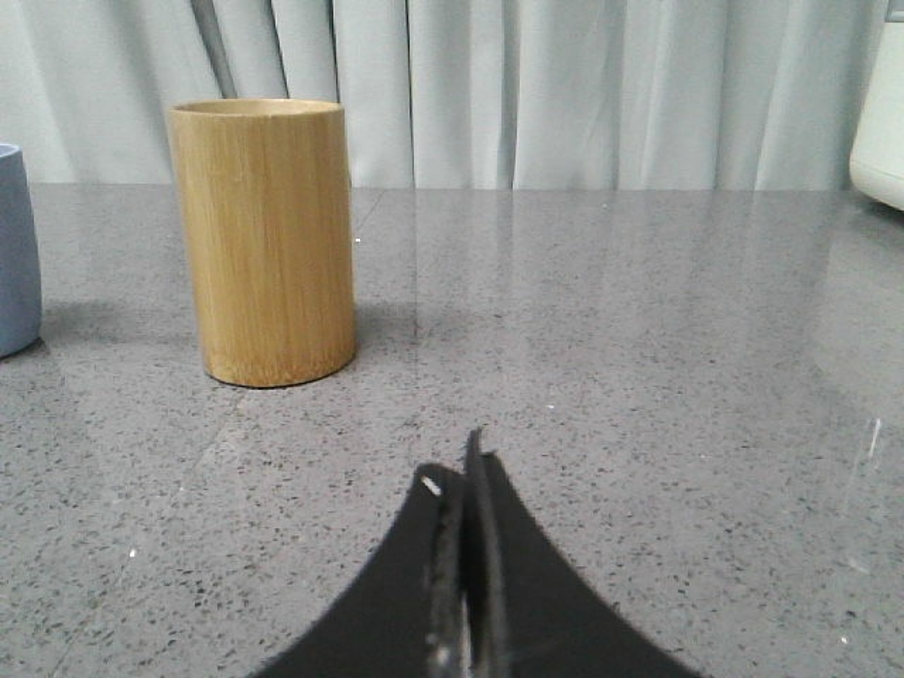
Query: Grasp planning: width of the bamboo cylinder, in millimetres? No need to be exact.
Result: 77 millimeters
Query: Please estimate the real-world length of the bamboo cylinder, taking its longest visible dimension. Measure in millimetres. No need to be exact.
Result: 148 millimeters
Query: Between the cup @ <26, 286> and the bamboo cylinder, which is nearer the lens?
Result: The bamboo cylinder
